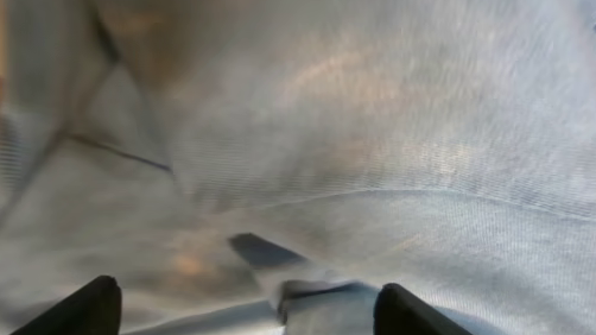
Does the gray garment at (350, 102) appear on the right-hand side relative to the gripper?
yes
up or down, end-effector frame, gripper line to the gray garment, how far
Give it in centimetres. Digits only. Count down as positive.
-3.6
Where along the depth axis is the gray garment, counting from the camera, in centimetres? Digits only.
11.9
